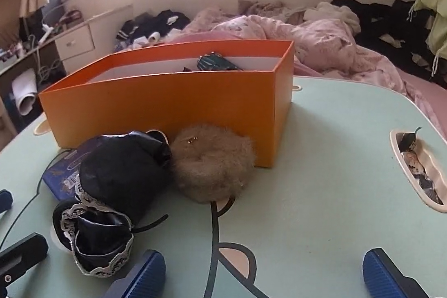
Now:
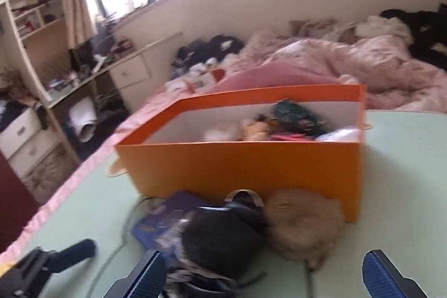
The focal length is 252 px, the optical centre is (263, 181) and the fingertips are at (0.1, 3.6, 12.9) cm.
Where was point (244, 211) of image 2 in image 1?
[146, 140]
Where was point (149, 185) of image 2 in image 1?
[67, 136]
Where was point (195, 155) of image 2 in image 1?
[109, 96]
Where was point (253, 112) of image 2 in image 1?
[180, 67]
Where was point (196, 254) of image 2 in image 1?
[90, 184]
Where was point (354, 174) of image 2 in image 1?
[270, 114]
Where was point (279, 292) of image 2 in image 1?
[182, 235]
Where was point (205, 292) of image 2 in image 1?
[95, 226]
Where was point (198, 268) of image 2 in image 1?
[92, 201]
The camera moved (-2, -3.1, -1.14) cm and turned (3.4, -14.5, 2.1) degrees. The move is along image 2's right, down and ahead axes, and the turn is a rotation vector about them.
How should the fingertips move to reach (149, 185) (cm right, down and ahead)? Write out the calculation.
In image 1: (67, 136)
Lens distortion: too large to triangulate
Depth ~ 24.7 cm
Right of the camera ~ -12.1 cm
Down from the camera ~ 0.4 cm
From the fingertips = (right, down, depth) - fingertips = (-12.1, 0.4, 24.7) - (0.1, 3.6, 12.9) = (-12.2, -3.2, 11.8) cm
If I closed now, would that point be between the fingertips? no
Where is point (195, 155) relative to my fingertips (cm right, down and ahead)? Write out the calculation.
In image 1: (109, 96)
Lens distortion: too large to triangulate
Depth ~ 18.9 cm
Right of the camera ~ -5.3 cm
Down from the camera ~ -2.0 cm
From the fingertips = (right, down, depth) - fingertips = (-5.3, -2.0, 18.9) - (0.1, 3.6, 12.9) = (-5.4, -5.6, 6.0) cm
If I closed now, would that point be between the fingertips? no
